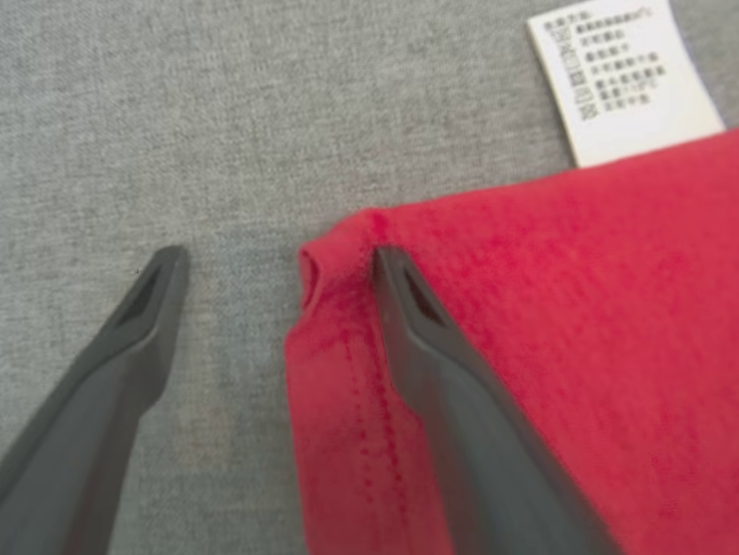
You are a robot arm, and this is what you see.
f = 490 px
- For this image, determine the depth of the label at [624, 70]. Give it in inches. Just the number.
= 4.0
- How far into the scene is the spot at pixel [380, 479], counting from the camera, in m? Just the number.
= 0.100
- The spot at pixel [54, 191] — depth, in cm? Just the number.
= 9.4
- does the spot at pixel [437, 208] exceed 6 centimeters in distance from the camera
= yes
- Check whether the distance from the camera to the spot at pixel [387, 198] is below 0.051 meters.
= no
